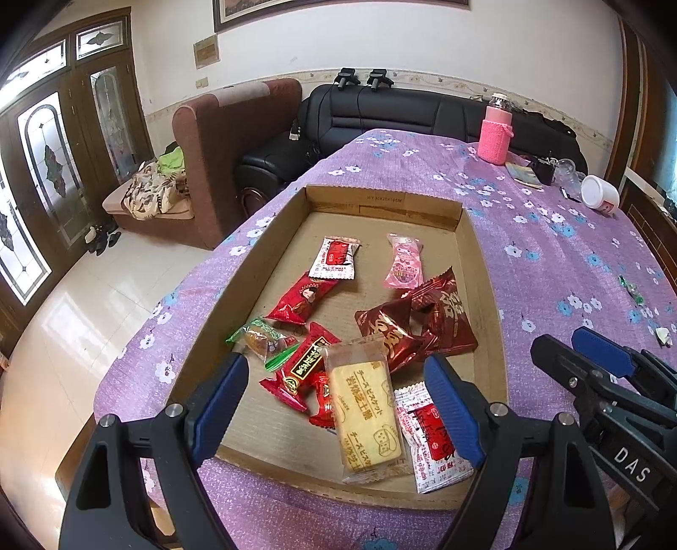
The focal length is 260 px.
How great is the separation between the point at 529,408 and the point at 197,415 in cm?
22.1

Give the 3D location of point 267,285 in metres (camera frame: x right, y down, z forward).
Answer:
(-0.066, 0.001, 0.245)

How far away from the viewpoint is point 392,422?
13.9 cm

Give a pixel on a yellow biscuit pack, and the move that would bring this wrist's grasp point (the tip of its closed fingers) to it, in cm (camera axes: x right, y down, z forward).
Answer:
(365, 406), offset (1.7, 3.7, 1.0)

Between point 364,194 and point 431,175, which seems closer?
point 364,194

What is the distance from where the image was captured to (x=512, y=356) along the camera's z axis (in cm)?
18.2

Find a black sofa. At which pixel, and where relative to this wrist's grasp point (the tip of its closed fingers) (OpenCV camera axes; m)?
(402, 114), offset (0.383, -1.018, 1.109)

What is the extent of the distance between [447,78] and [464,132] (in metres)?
0.45

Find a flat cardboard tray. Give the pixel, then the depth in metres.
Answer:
[482, 271], 0.210 metres

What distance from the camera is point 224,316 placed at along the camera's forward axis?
0.621 feet

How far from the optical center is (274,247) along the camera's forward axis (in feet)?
0.85

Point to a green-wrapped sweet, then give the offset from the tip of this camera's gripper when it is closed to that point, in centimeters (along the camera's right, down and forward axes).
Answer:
(260, 339), offset (-5.4, 0.4, 4.7)

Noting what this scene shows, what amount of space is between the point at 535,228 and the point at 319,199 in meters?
0.34

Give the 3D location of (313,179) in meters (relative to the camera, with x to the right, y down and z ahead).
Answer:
(-0.038, -0.172, 0.400)

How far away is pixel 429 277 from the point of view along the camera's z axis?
0.812 ft

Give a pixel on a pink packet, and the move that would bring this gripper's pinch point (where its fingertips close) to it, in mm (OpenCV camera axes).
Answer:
(405, 267), offset (62, -50, 95)

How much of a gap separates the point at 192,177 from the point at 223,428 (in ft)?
4.59

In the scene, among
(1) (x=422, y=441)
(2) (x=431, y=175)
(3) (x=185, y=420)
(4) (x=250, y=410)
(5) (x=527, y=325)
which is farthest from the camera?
(2) (x=431, y=175)

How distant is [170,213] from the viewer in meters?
1.32

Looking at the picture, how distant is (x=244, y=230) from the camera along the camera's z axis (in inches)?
12.13

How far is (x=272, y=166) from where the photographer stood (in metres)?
1.18

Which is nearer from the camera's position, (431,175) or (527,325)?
(527,325)
